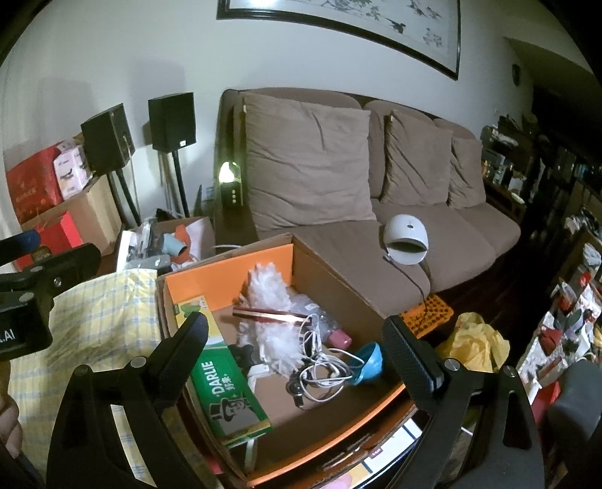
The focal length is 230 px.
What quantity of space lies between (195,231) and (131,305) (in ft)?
1.533

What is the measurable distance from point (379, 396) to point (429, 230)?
887 millimetres

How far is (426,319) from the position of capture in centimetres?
87.4

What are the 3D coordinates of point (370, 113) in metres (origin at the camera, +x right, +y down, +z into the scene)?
(0.350, -0.633, 0.906)

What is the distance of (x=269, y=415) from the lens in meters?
0.236

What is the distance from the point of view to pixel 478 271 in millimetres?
848

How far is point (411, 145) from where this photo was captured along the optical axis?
3.205 feet

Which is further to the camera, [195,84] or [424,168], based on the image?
[424,168]

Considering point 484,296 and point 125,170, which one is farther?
point 484,296

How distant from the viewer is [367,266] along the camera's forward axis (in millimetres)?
715

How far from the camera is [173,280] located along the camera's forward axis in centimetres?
31.5

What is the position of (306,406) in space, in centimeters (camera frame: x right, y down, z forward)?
(1.5, 20.2, 25.0)

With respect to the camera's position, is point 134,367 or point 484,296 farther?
point 484,296

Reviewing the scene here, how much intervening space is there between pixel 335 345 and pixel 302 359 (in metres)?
0.052

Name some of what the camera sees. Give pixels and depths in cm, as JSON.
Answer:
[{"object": "brown sofa", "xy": [376, 180], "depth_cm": 104.6}, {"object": "white fluffy duster", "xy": [271, 301], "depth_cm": 33.5}, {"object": "yellow bag", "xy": [478, 342], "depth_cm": 51.8}, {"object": "green Darlie toothpaste carton", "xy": [229, 394], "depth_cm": 19.5}, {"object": "white domed lamp", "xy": [408, 240], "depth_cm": 71.5}, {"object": "open cardboard box", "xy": [338, 293], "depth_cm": 34.3}]

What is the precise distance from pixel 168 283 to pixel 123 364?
0.153 meters

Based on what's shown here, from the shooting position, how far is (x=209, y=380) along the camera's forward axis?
0.208 m

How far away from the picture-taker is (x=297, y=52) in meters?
0.803
